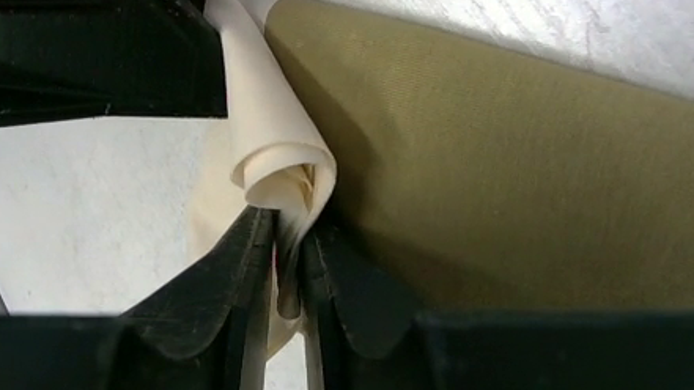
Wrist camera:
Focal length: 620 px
Relative to my fingers, the tan cloth at x=509, y=180 is on my right.
